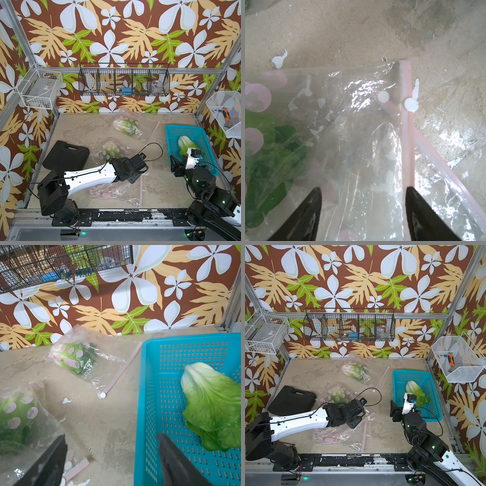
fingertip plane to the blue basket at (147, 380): 204 millimetres.
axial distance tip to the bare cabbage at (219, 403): 127 millimetres.
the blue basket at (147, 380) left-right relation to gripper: Right.
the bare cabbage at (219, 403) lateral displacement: 193 millimetres right.
